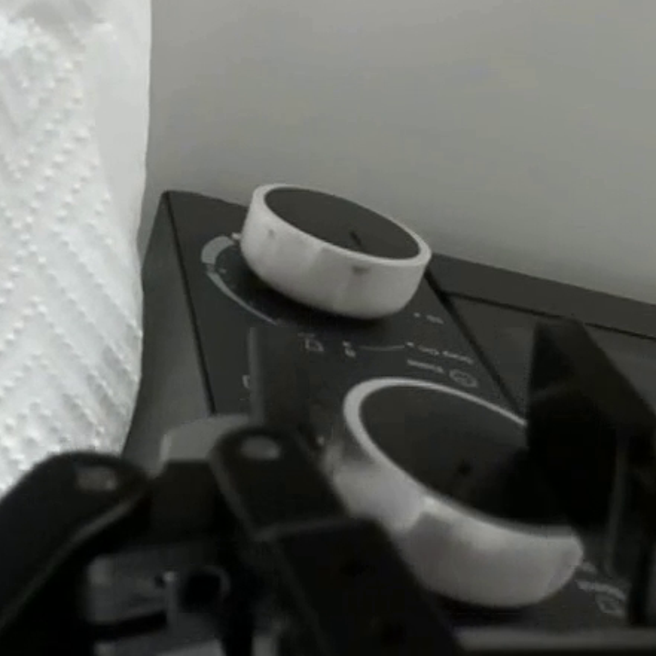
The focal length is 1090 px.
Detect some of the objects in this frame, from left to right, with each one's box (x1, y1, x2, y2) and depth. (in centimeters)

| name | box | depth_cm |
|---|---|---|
| white plastic object | [241, 184, 431, 318] | 22.9 |
| white plastic object | [324, 378, 583, 608] | 15.5 |

